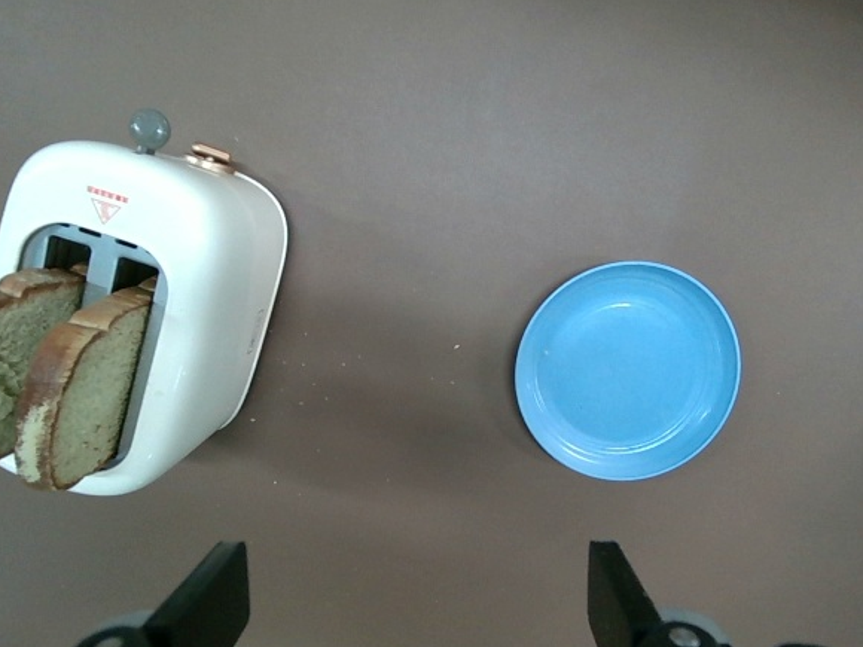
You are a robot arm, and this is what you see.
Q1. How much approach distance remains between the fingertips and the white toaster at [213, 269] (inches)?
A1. 7.9 inches from the fingertips.

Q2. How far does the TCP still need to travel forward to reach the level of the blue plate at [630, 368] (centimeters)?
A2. It's 36.3 centimeters.

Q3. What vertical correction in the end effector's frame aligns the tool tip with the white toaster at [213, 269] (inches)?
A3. You'd move 3.4 inches up.

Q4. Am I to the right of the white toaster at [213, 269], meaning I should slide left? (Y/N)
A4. Y.

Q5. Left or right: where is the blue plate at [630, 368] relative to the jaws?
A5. Easy: right.

